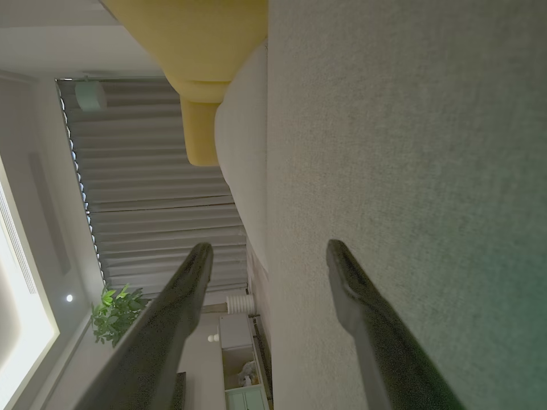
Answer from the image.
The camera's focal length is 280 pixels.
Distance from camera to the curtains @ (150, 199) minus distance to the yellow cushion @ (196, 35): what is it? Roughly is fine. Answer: It's 298 cm deeper.
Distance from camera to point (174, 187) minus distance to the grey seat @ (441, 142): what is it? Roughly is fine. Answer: It's 357 cm deeper.
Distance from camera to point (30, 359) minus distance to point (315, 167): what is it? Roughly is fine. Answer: It's 216 cm deeper.
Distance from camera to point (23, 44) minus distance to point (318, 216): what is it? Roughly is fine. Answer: It's 155 cm deeper.
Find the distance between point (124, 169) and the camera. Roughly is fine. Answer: Maybe 351 cm.
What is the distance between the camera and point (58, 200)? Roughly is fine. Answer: Looks like 340 cm.
